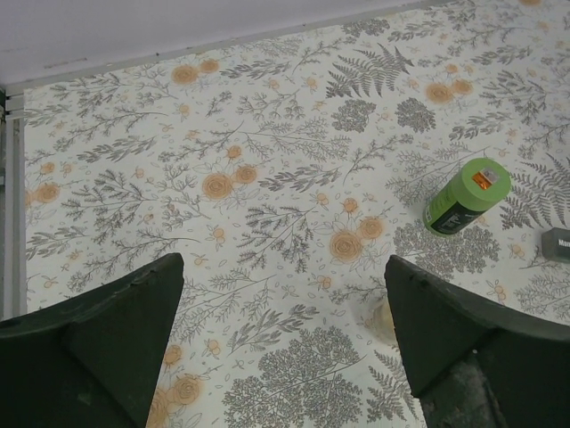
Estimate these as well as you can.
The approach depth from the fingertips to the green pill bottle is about 0.167 m.
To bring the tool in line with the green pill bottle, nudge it right.
